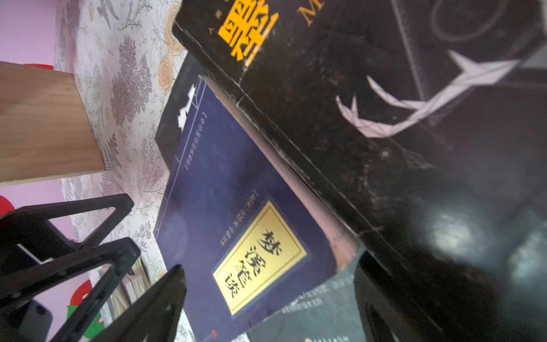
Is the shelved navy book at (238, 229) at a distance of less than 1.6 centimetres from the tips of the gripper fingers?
no
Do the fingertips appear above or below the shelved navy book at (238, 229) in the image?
below
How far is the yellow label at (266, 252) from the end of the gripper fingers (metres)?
0.013
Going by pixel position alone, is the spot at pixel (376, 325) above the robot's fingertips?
no
